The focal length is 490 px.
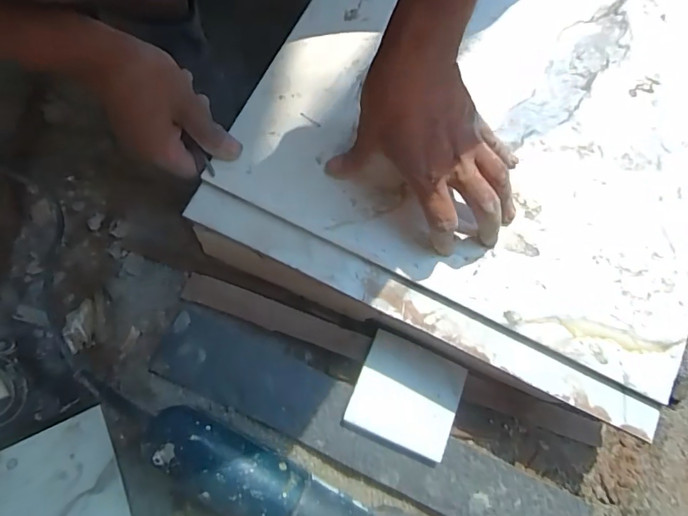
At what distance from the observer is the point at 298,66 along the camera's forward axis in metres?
0.42

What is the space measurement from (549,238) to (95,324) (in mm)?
391

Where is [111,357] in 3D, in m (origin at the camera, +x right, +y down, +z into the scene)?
(-0.198, 0.085, 0.417)

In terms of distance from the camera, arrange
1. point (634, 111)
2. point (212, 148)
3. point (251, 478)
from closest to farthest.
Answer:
point (251, 478) → point (212, 148) → point (634, 111)

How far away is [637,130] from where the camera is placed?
0.42 m

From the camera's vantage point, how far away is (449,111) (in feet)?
1.06

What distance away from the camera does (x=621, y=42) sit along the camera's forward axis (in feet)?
1.46

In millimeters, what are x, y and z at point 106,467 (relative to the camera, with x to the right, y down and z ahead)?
(-187, 165, 387)

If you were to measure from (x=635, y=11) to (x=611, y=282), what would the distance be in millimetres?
270

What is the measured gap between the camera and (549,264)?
15.26 inches

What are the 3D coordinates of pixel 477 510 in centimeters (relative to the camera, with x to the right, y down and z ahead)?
(11.3, 21.3, 41.4)

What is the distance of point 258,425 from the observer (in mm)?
415

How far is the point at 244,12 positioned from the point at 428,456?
0.51 meters

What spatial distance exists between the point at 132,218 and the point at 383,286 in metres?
0.25

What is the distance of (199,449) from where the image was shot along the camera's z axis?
1.134 ft

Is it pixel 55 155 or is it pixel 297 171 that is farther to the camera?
pixel 55 155

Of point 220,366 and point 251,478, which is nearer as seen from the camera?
point 251,478

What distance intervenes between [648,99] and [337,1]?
0.29 m

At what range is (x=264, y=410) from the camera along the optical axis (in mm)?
418

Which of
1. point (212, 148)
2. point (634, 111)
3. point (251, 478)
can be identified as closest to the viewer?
point (251, 478)

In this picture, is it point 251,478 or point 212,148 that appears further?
point 212,148

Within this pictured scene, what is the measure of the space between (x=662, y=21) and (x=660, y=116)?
10.3 cm

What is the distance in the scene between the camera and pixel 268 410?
418mm
